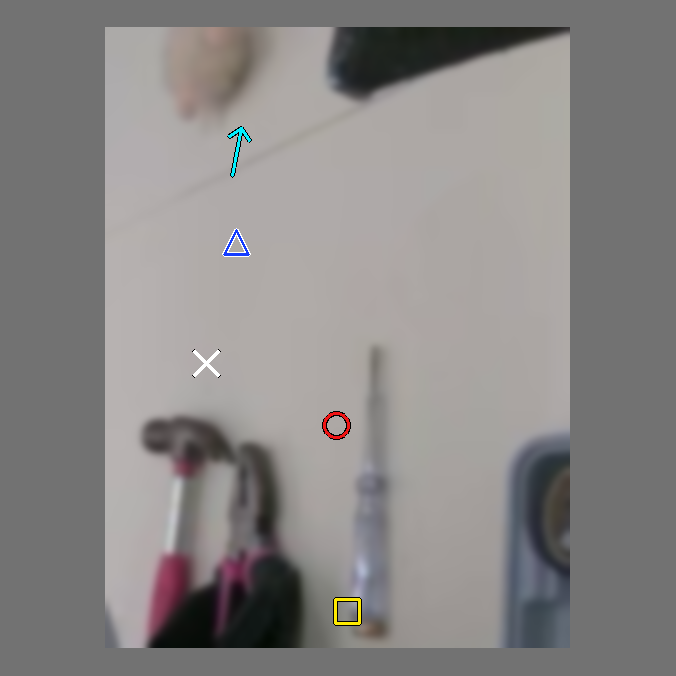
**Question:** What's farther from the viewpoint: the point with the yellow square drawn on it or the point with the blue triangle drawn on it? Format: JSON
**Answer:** {"result": "point with the blue triangle drawn on it"}

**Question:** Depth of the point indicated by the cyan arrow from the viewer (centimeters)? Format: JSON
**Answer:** {"result_cm": 54.9}

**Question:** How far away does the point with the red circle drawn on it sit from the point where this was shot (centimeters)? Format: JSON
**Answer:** {"result_cm": 42.7}

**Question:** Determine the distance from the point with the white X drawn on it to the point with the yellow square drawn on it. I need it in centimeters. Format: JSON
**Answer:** {"result_cm": 18.0}

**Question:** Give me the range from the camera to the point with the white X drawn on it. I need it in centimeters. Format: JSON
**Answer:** {"result_cm": 51.4}

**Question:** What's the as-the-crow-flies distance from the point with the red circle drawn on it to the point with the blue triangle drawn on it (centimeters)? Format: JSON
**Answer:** {"result_cm": 14.7}

